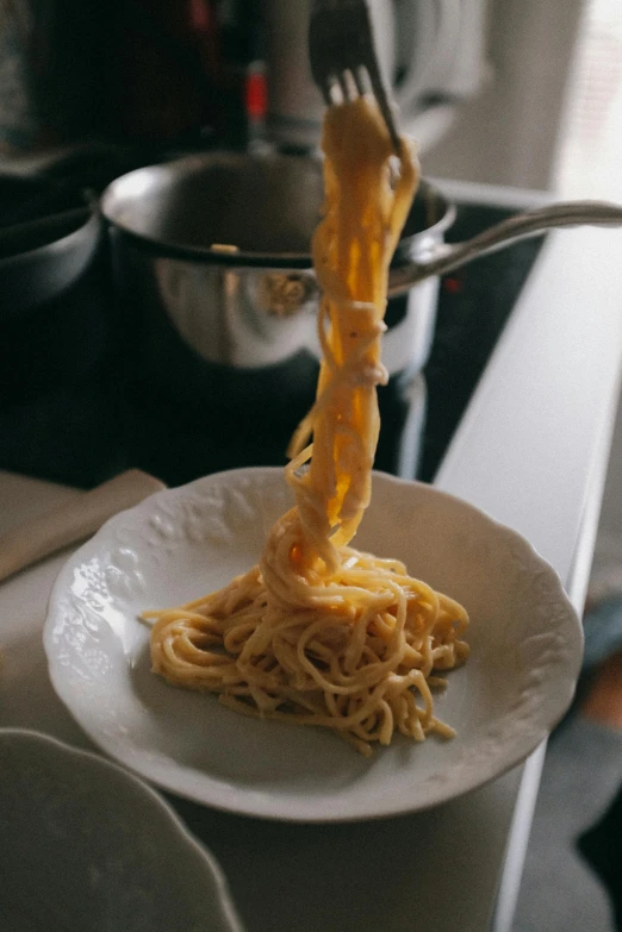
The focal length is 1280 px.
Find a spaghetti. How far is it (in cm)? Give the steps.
Location: (306, 564)
Edges: (311, 721), (373, 102)
Apparent size = √((373 - 311)² + (721 - 102)²) = 622 px
Actual size ≈ 27.6 cm
Depth = focal length × actual size / apparent size = 1280 × 27.6 / 622 = 56.8 cm
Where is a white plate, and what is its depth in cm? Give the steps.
Location: (273, 750)
Edges: (44, 640), (578, 664)
Apparent size = √((578 - 44)² + (664 - 640)²) = 535 px
Actual size ≈ 23.1 cm
Depth = focal length × actual size / apparent size = 1280 × 23.1 / 535 = 55.3 cm
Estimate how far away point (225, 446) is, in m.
0.73
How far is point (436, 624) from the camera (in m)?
0.59
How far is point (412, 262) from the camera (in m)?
0.68
